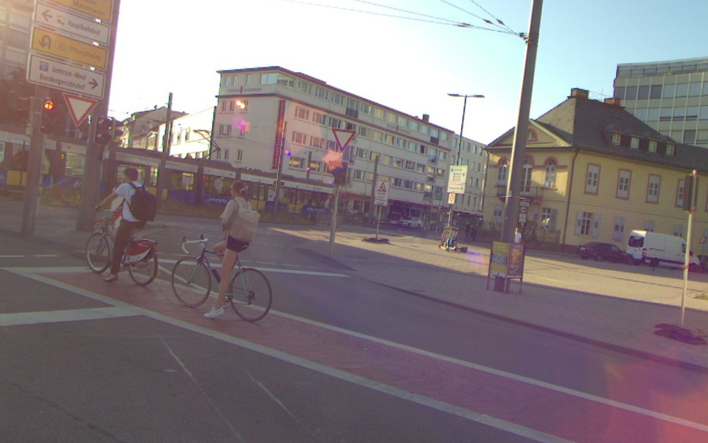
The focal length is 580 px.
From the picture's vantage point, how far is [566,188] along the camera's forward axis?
49809mm

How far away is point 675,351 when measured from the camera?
9379 millimetres

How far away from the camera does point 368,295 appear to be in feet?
39.1

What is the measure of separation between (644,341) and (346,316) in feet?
17.4

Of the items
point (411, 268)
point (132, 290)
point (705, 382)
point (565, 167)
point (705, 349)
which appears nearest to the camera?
point (705, 382)

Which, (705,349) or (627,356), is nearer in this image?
(627,356)

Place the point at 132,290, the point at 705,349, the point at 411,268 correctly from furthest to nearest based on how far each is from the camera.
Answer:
1. the point at 411,268
2. the point at 705,349
3. the point at 132,290

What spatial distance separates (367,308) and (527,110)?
7500 millimetres

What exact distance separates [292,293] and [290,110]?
58.6m

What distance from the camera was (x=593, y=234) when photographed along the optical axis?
5081 cm

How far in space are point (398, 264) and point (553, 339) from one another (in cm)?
1107

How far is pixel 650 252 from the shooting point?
42292 mm

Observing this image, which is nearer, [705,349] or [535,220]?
[705,349]

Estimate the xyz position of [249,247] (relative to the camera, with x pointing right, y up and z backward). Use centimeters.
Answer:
(-137, -33, -773)

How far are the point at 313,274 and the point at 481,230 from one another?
36577 mm

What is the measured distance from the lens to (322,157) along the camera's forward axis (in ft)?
237

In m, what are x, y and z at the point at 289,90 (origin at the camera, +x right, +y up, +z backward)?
(-7.34, 14.56, -67.03)

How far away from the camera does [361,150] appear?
78641 mm

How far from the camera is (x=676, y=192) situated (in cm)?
5333

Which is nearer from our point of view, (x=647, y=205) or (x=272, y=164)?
(x=647, y=205)

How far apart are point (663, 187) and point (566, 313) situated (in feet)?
156

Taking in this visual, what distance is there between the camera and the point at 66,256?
11459 millimetres

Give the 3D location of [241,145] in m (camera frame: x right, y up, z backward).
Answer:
(-13.09, 8.61, -68.54)
